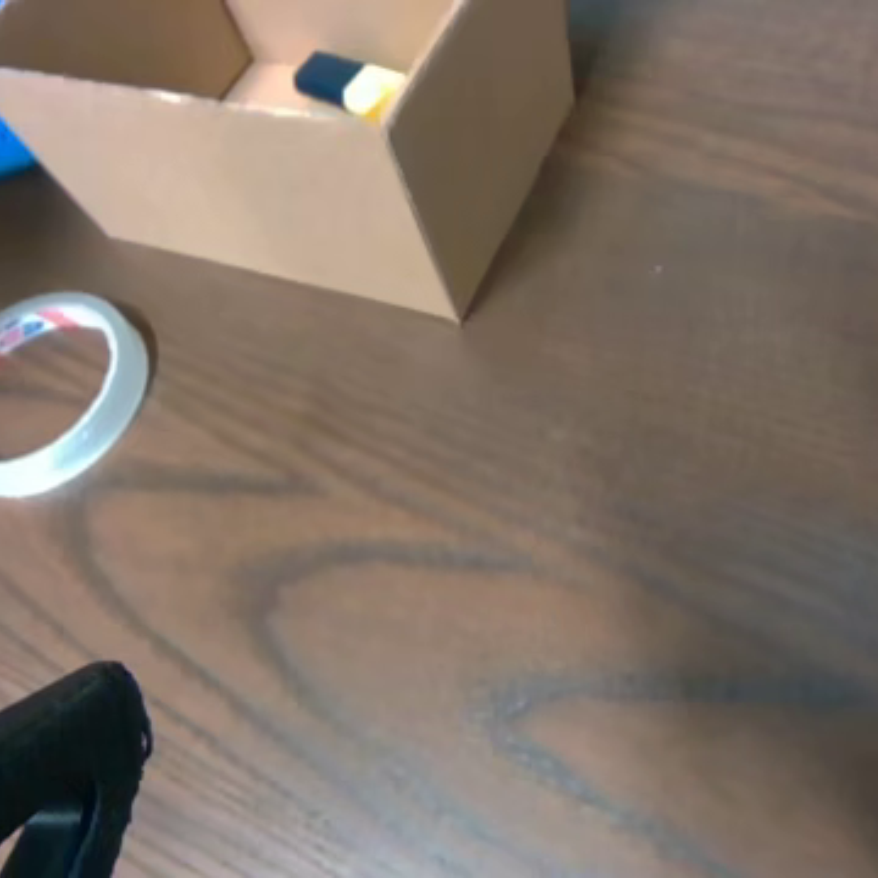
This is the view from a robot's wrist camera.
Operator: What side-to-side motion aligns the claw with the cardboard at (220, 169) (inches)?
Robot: left 4.4 in
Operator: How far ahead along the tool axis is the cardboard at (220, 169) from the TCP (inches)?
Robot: 8.9 in
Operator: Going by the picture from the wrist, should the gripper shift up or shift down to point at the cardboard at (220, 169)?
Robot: up
